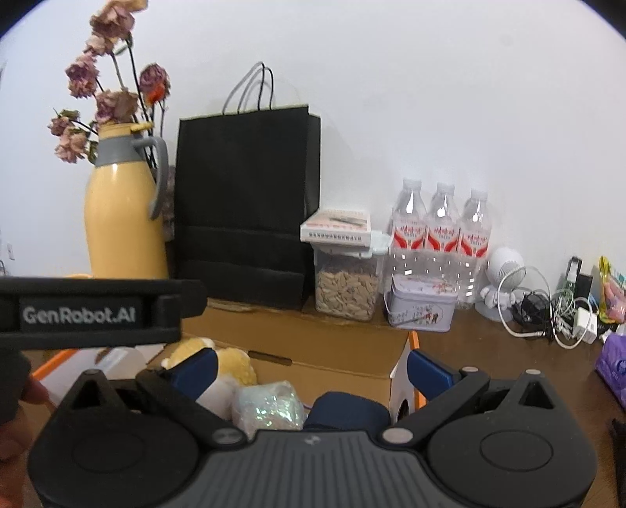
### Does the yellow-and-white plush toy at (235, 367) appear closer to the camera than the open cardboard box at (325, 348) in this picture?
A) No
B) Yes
B) Yes

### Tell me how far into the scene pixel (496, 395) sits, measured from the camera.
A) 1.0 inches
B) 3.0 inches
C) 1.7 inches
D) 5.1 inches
B) 3.0 inches

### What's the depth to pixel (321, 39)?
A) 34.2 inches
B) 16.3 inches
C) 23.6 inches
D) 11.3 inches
B) 16.3 inches

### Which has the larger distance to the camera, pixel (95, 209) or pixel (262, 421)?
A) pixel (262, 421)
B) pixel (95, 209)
B) pixel (95, 209)

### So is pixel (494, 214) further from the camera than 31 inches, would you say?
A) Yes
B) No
B) No

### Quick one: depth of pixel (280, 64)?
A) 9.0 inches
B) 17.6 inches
B) 17.6 inches

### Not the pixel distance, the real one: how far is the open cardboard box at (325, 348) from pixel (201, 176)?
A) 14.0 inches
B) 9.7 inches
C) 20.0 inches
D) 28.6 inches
A) 14.0 inches

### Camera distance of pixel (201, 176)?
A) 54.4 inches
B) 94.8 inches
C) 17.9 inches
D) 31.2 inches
C) 17.9 inches

